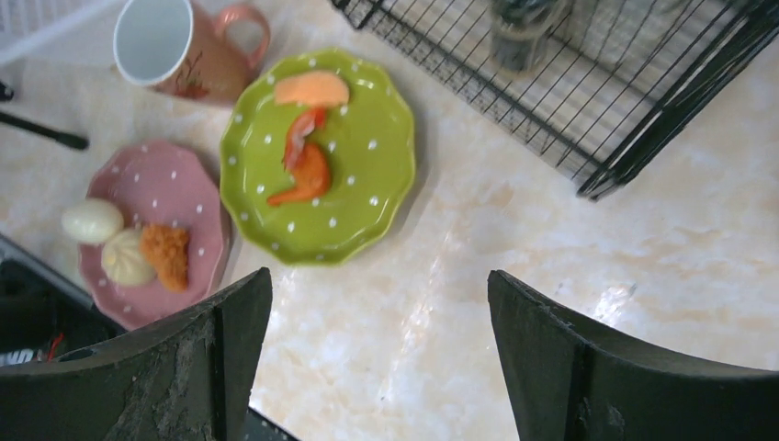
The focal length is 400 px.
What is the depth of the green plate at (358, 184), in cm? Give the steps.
Physical size: about 19.1 cm
Edge pixels: (318, 50), (318, 264)
Size in the image = 264 - 50 = 214 px
Depth = focal length * physical size / size in the image = 400 * 19.1 / 214 = 35.7 cm
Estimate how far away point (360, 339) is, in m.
0.354
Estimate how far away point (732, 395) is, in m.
0.046
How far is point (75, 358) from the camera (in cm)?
6.9
